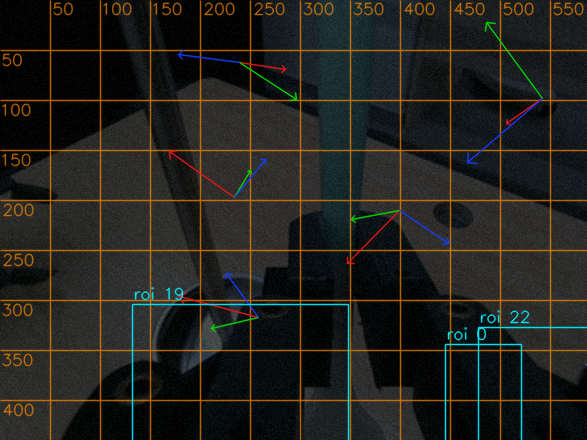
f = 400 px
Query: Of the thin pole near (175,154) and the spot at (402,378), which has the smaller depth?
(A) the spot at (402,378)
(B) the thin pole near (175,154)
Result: (A)
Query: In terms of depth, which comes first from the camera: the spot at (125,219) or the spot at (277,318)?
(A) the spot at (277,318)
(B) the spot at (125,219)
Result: (A)
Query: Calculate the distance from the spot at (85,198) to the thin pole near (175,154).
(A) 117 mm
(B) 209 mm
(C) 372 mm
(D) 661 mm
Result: (C)
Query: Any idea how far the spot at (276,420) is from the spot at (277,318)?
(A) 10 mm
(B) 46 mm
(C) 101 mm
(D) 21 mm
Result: (D)
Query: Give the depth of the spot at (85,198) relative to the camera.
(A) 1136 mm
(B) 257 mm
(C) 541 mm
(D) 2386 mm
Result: (C)
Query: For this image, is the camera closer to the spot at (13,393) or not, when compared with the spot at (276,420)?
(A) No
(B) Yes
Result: (A)
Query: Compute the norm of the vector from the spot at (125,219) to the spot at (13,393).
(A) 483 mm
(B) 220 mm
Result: (B)
